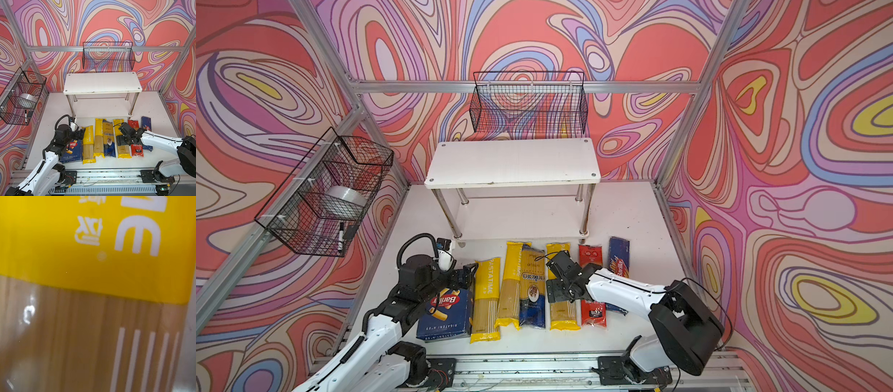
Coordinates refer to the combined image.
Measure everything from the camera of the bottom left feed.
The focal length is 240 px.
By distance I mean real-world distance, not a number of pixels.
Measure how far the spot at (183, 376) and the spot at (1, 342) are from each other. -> 3.3 in
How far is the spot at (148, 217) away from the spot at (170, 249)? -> 0.5 in
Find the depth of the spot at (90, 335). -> 3.7 in
